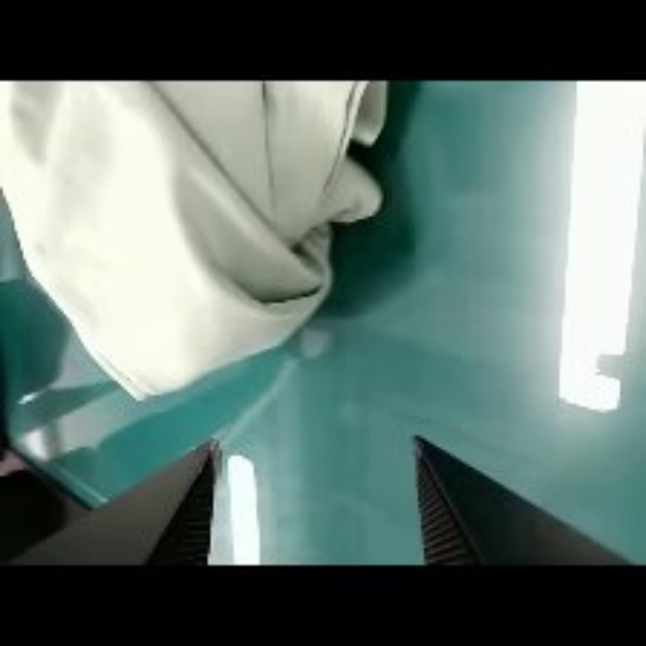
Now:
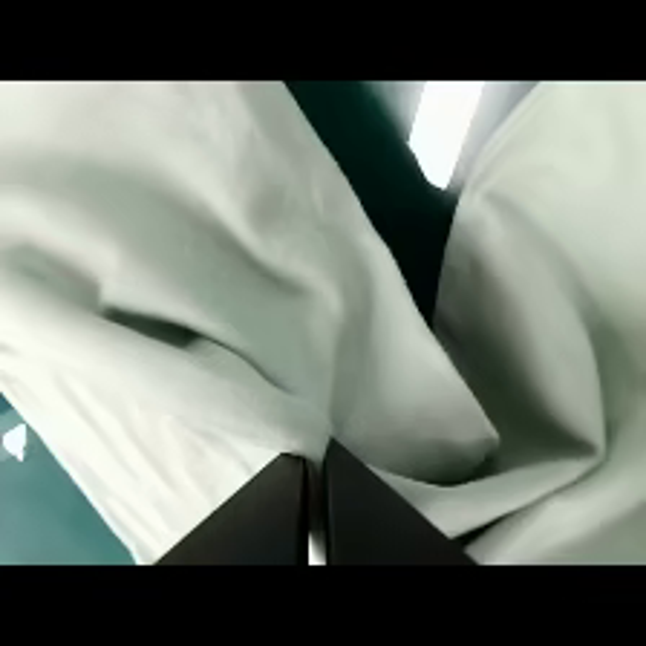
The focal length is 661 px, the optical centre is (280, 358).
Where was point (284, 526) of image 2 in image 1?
on the gripper
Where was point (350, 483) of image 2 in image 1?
on the gripper
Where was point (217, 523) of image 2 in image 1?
on the gripper
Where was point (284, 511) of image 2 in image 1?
on the gripper
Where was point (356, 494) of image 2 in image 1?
on the gripper
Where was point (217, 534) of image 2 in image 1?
on the gripper
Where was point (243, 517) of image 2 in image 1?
on the gripper
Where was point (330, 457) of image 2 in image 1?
on the gripper
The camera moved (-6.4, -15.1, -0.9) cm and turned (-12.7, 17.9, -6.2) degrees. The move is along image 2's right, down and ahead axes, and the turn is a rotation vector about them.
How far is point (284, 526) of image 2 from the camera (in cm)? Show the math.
Same point in image 1: it moves with the camera, so can't triangulate
Depth by eye ≈ 12.0 cm
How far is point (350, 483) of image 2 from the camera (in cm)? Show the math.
Same point in image 1: it moves with the camera, so can't triangulate
Depth by eye ≈ 13.6 cm
